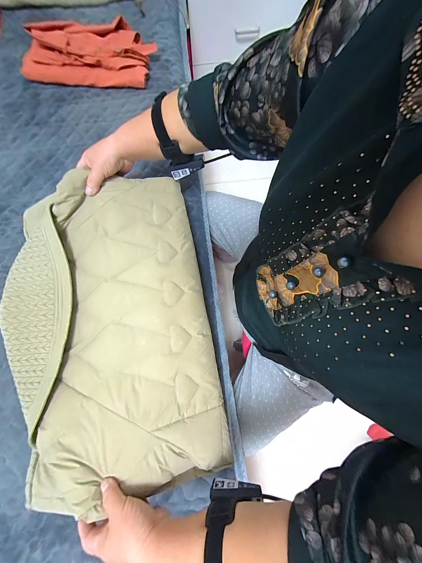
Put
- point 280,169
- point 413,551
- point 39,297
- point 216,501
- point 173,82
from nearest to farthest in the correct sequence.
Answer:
point 413,551, point 280,169, point 216,501, point 39,297, point 173,82

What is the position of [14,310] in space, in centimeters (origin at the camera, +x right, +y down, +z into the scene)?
(-32.6, 4.9, 33.0)

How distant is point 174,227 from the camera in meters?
0.395

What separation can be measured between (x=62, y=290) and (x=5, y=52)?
0.827 metres

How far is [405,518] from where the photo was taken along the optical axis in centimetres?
12.8

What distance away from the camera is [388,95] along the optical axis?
0.130 metres

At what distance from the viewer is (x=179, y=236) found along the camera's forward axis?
1.291 ft

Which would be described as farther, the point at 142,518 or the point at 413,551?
the point at 142,518

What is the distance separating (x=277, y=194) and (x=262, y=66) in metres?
0.133

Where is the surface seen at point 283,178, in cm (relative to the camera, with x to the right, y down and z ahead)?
(7.7, -10.9, 21.1)

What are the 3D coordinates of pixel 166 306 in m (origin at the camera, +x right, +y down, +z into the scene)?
(-0.079, 0.044, 0.350)

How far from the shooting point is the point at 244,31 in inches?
32.33

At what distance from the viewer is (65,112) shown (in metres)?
0.535

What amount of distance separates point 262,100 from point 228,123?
0.068 m

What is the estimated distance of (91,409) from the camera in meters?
0.301

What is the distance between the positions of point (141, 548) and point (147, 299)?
0.293 m

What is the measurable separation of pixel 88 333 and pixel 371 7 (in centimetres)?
45.5

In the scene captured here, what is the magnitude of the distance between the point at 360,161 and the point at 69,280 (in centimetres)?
41.6

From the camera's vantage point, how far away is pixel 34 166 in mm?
498

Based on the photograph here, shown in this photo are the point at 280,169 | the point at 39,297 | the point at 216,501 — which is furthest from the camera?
the point at 39,297

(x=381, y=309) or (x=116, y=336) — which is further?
(x=116, y=336)

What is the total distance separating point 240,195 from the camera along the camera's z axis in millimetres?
1114

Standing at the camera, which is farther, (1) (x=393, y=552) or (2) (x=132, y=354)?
(2) (x=132, y=354)
